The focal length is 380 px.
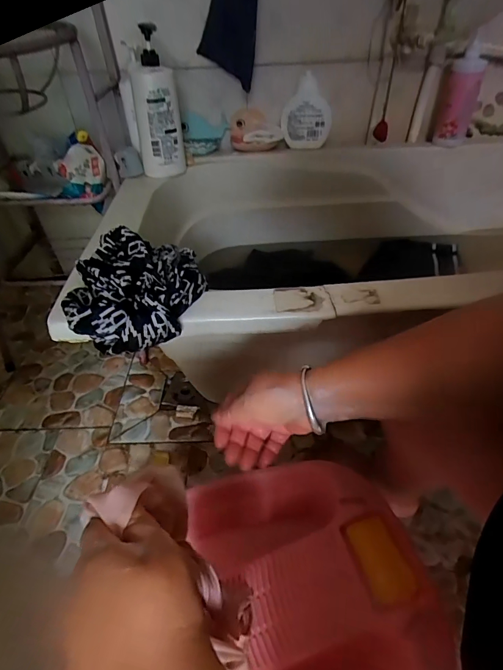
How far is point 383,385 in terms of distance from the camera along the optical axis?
33.8 centimetres

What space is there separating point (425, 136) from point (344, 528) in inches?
38.31

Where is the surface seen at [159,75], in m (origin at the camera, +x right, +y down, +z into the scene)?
(-0.194, -0.545, 0.809)

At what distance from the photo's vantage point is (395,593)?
1.675 ft

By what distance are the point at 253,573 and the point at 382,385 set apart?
0.421 meters

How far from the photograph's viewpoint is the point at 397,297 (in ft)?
1.767

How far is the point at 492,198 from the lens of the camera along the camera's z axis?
3.623ft

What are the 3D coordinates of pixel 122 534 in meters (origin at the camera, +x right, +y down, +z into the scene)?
(-0.081, 0.126, 0.241)

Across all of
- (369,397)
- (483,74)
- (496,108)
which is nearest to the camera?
(369,397)

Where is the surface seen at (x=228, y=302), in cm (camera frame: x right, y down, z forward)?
(-3.2, -4.5, 54.3)

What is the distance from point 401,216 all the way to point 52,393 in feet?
3.463

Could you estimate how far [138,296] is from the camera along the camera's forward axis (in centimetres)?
48.8

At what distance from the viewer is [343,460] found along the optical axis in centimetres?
74.5

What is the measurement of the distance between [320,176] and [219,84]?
1.126 feet

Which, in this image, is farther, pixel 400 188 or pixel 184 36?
pixel 400 188

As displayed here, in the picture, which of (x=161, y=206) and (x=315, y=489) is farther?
(x=161, y=206)

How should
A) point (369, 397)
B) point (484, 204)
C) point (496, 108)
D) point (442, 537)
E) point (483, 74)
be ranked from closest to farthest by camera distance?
point (369, 397), point (442, 537), point (483, 74), point (496, 108), point (484, 204)

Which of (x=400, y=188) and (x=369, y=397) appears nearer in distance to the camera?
(x=369, y=397)

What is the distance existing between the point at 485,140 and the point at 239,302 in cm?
92.3

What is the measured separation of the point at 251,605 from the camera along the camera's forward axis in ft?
1.837

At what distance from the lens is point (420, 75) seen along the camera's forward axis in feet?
3.025

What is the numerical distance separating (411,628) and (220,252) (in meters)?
0.924

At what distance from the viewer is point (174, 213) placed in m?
1.008
